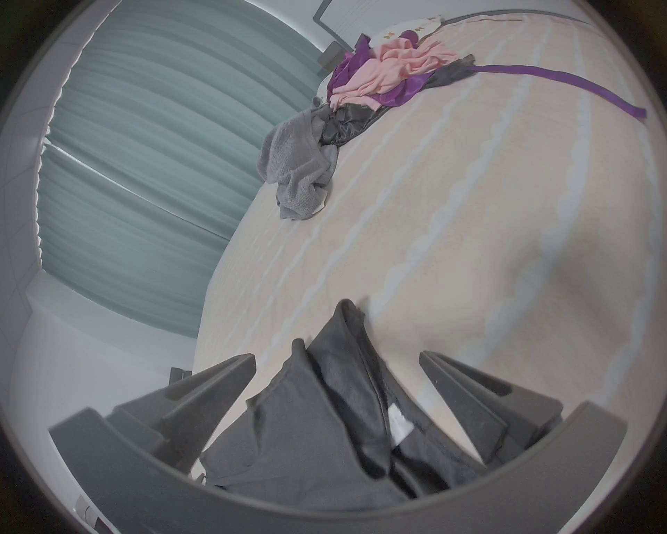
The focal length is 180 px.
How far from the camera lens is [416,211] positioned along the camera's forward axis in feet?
0.476

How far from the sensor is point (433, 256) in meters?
0.120

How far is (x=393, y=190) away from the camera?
17.4 cm

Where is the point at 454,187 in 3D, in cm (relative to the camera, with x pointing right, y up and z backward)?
(9.9, 6.5, -12.3)

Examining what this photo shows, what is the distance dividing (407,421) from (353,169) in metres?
0.298

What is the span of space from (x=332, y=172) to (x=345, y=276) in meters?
0.218

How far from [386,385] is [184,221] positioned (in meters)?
1.767

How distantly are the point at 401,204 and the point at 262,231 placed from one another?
1.450 feet

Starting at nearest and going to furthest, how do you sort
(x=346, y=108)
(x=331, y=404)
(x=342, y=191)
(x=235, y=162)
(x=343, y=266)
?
(x=331, y=404) < (x=343, y=266) < (x=342, y=191) < (x=346, y=108) < (x=235, y=162)

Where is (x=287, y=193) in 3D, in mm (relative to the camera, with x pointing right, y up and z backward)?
(-67, 109, -251)

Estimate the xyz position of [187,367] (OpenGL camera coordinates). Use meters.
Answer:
(-1.786, -1.223, -1.648)

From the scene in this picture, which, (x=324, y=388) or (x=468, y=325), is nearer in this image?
(x=468, y=325)

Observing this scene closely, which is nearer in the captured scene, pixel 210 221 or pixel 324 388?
pixel 324 388

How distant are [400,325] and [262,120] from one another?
1543 mm

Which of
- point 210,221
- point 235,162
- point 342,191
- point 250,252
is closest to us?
point 342,191

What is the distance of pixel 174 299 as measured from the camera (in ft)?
5.174

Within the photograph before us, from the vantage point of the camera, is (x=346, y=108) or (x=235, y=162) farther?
(x=235, y=162)

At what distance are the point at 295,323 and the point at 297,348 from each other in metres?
0.047

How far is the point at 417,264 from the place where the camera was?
12.8 cm

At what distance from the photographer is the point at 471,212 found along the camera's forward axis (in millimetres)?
107

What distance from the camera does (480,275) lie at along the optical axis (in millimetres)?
92

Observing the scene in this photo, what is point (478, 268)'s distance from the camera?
0.307ft

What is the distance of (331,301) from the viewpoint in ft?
0.590
